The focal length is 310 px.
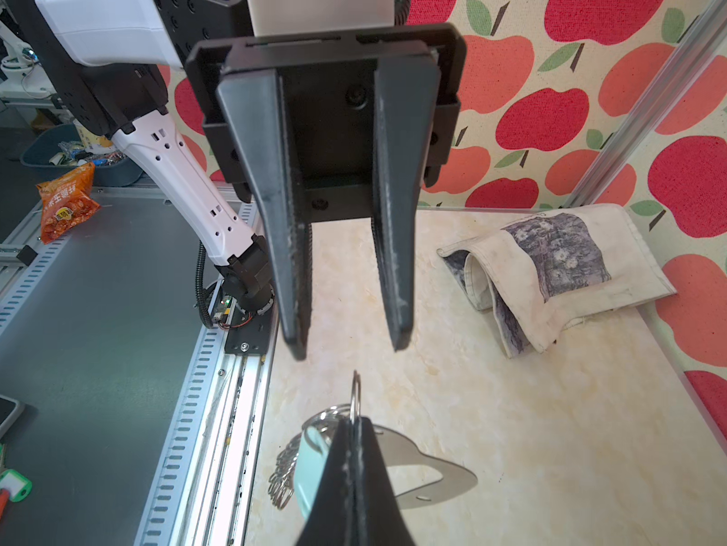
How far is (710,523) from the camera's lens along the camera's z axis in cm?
44.6

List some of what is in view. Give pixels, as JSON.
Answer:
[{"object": "key ring", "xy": [421, 472]}]

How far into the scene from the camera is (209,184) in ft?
1.29

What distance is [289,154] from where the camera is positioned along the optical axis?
83 mm

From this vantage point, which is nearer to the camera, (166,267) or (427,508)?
(427,508)

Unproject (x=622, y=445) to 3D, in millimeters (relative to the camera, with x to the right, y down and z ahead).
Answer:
(394, 245, 492)

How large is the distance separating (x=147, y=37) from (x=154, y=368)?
467mm

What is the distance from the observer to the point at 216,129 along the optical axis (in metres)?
0.10

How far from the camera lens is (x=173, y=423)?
17.83 inches

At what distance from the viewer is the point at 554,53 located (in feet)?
1.82

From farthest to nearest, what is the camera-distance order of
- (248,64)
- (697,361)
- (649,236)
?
1. (649,236)
2. (697,361)
3. (248,64)

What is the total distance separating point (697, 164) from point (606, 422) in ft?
1.48

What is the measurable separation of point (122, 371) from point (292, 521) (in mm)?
348

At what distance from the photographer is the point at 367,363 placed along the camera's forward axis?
0.53m

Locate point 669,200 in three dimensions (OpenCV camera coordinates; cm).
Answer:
(58.5, -12.9, 60.8)

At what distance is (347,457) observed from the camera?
0.257ft

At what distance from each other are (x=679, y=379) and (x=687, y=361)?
50mm

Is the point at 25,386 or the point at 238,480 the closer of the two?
the point at 238,480
